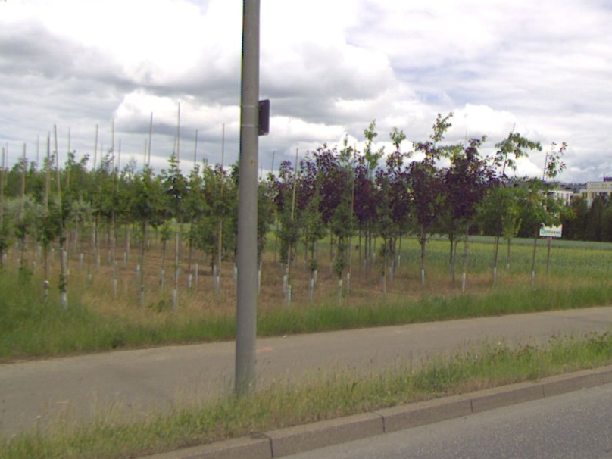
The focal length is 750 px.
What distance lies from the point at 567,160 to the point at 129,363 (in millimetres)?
18787

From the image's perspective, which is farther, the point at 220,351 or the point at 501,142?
the point at 501,142

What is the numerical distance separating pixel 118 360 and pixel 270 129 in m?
5.43

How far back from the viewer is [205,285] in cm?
2558

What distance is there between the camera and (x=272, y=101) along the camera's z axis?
21.6 ft

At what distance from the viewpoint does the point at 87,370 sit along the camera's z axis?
1000 centimetres

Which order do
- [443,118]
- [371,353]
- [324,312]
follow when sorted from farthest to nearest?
[443,118]
[324,312]
[371,353]

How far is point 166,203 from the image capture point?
55.6 ft

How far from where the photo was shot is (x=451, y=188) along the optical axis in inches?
953

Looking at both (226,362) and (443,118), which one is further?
(443,118)

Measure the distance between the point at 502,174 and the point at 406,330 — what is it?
10.4 meters

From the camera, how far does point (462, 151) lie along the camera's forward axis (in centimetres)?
2764

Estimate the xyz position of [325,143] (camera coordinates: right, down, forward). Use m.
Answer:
(0.79, -3.24, 29.52)

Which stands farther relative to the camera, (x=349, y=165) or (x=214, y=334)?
(x=349, y=165)

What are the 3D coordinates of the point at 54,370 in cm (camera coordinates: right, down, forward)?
(-322, 175, 995)

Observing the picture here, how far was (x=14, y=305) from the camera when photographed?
14859 mm

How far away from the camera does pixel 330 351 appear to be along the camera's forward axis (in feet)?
38.8

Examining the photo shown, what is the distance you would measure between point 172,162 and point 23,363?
23.7 feet

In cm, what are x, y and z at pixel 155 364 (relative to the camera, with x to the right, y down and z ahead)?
(-203, 178, 1044)

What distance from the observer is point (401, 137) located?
30.7m

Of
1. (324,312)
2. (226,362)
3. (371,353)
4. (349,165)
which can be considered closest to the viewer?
(226,362)

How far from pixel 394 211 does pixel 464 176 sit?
3489 mm

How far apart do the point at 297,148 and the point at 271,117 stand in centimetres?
1128
